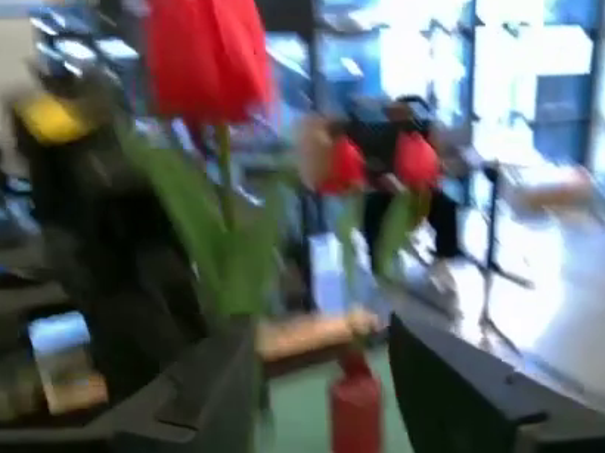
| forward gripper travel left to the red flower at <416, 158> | 35 cm |
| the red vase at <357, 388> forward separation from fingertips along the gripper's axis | 31 cm |
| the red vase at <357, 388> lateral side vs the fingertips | right |
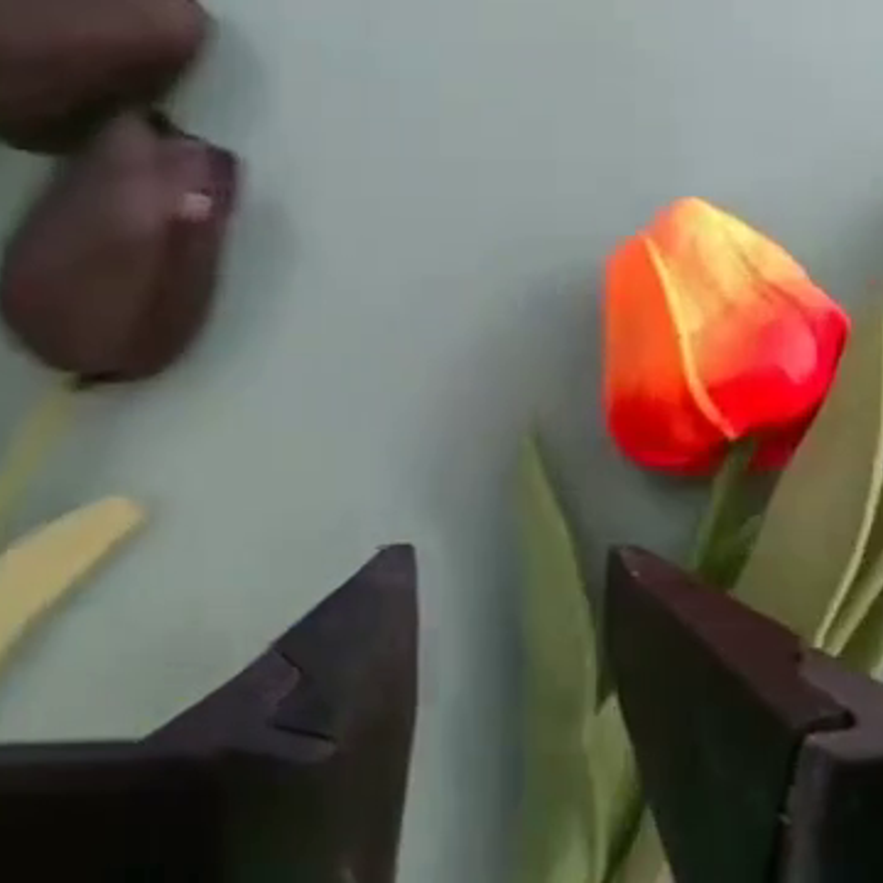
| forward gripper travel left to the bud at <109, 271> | 3 cm |
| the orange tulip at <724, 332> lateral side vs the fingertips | right |
